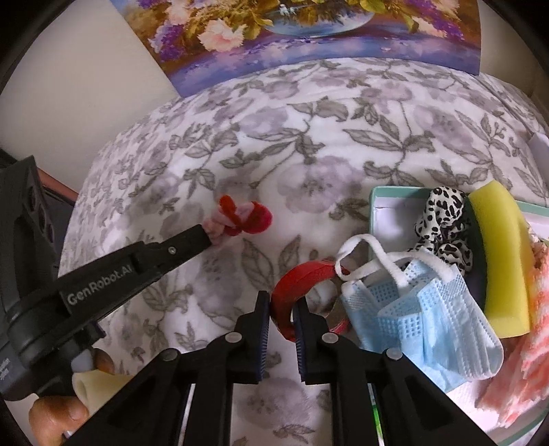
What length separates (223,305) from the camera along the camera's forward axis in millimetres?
178

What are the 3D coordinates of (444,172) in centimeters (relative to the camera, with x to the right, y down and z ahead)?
(15.4, -6.4, 14.3)

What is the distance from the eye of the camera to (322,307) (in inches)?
5.96

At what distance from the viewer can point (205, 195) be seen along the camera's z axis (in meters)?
0.224

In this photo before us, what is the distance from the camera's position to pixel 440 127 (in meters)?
0.152

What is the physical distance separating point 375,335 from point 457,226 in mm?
91

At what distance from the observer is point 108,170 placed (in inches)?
15.27

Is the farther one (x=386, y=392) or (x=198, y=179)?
(x=198, y=179)

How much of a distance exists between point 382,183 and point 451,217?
0.072 m

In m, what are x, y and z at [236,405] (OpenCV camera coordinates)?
(-0.038, 0.148, 0.146)

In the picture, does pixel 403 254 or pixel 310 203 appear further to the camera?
pixel 310 203

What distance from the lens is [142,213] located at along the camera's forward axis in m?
0.260

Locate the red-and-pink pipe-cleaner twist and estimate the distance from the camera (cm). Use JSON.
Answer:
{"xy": [242, 216], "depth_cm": 15.0}

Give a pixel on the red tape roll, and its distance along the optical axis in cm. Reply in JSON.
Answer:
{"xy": [302, 274], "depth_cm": 11.3}

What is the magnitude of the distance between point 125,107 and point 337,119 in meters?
0.590

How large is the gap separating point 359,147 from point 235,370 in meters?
0.201

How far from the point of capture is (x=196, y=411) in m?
0.042

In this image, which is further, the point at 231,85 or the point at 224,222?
the point at 231,85

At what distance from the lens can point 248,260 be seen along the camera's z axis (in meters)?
0.183

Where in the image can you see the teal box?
[376, 202]
